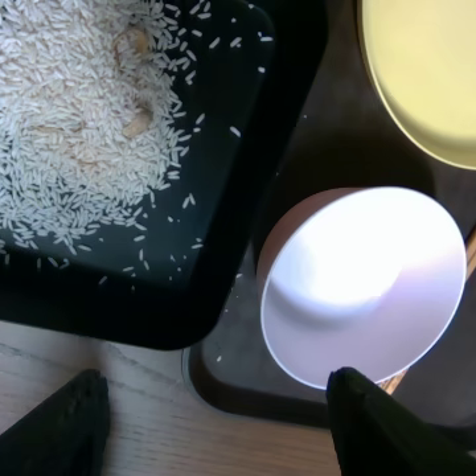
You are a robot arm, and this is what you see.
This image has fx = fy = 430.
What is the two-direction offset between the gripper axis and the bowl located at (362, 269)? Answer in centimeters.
Right by 9.4 cm, then down by 6.5 cm
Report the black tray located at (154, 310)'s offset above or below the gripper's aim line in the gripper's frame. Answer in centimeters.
Down by 7.4 cm
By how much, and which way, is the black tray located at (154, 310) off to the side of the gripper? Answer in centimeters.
Left by 3.5 cm
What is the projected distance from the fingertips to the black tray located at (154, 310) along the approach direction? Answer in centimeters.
About 13.4 cm
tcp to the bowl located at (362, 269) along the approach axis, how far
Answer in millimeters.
About 165 mm
